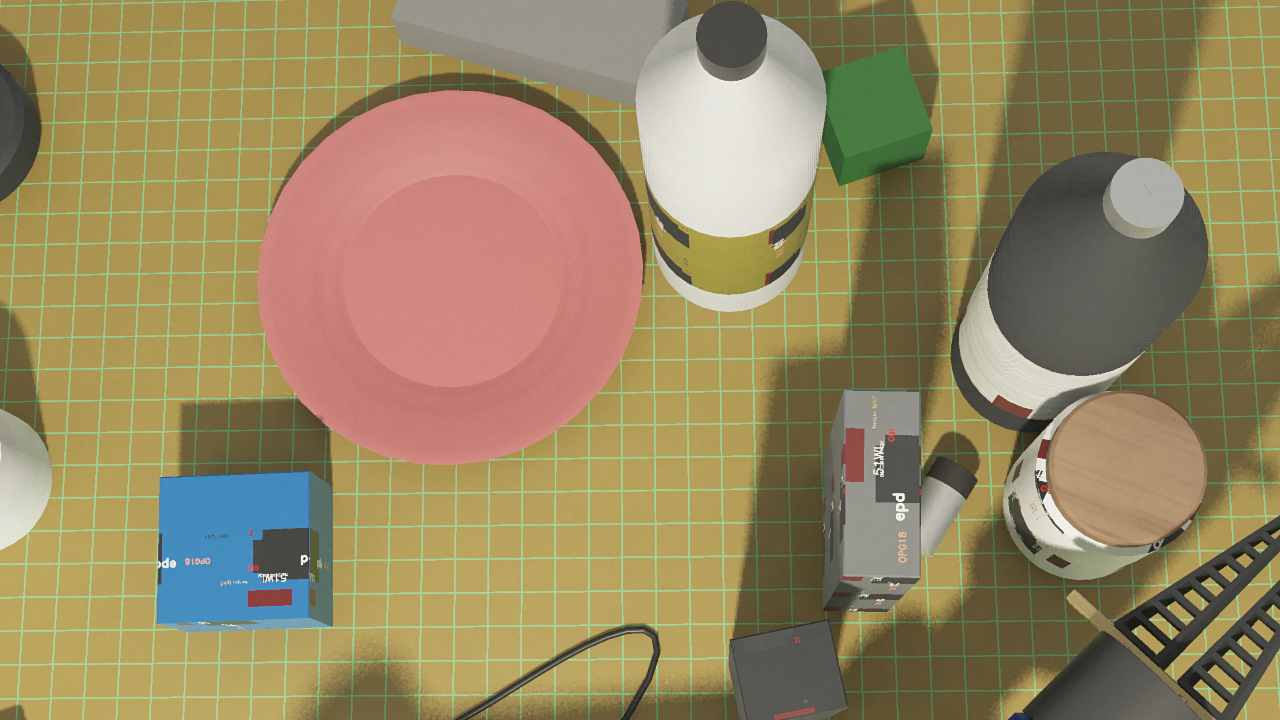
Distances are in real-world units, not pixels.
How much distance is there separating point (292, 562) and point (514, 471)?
0.459 ft

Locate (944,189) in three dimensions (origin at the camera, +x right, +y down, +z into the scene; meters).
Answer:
(0.177, -0.099, 1.106)

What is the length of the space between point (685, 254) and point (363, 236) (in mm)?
216

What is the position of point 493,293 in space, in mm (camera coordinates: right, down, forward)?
(-85, -38, 1100)

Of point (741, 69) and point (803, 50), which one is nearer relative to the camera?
point (741, 69)

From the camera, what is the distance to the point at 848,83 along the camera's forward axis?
1068 millimetres

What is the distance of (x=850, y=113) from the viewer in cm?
106.4

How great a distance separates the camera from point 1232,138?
3.626ft

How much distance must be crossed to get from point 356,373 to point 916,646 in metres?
0.35

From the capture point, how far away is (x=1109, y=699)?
0.84 metres

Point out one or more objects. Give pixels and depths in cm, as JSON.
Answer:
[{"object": "box", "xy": [872, 501], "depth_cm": 88.0}]

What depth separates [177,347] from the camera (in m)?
1.10

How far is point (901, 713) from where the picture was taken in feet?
3.42

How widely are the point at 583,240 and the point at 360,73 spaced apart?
0.17 meters

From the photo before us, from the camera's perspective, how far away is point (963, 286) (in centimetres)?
109.3

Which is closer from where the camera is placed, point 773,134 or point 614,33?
point 773,134

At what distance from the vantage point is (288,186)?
1.10 meters

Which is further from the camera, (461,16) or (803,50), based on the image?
(461,16)
